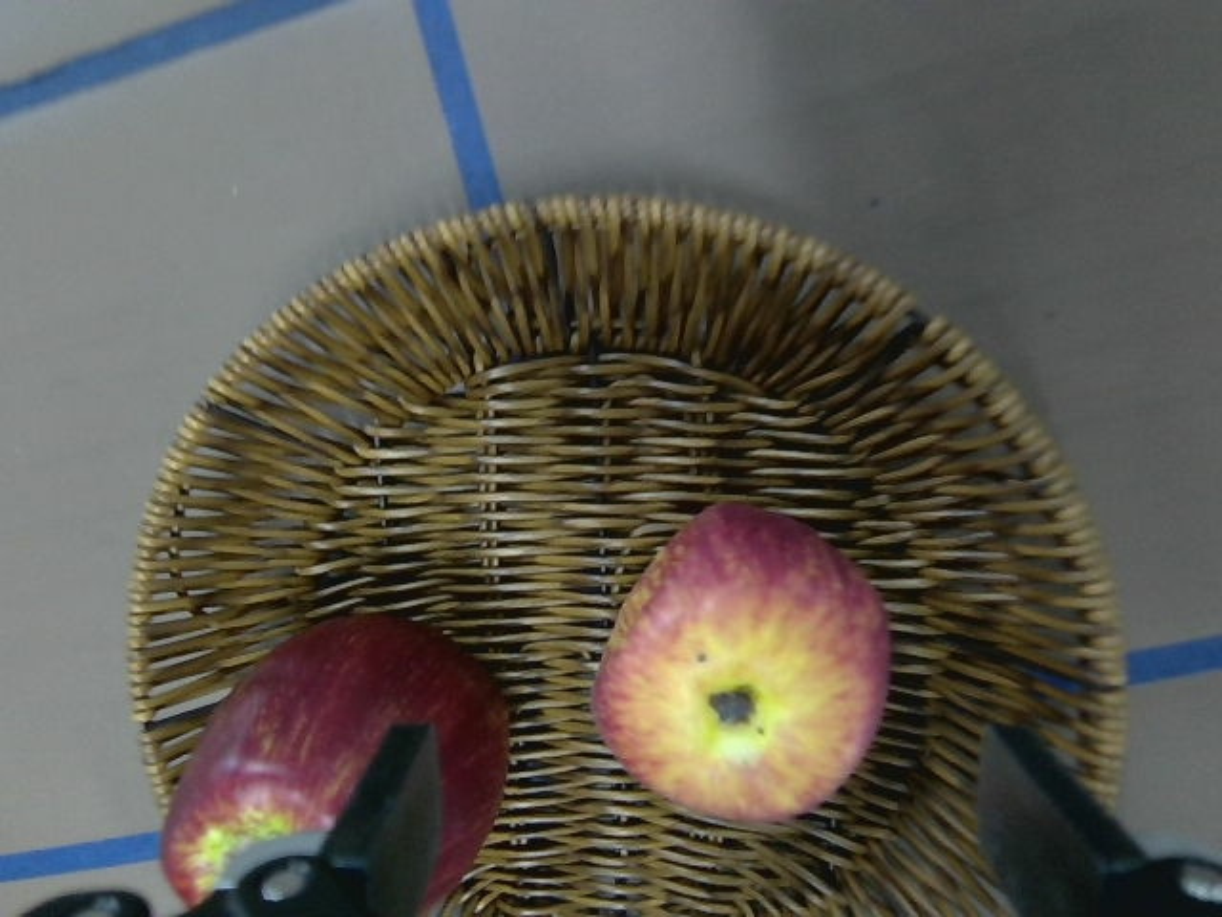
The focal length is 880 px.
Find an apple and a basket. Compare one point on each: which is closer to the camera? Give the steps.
Apple: pixel (745, 669), depth ≈ 18.2 cm
Basket: pixel (464, 438), depth ≈ 24.1 cm
Depths: 18.2 < 24.1
Answer: apple
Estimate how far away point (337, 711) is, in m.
0.189
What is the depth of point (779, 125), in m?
0.229
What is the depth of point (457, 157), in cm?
23.7
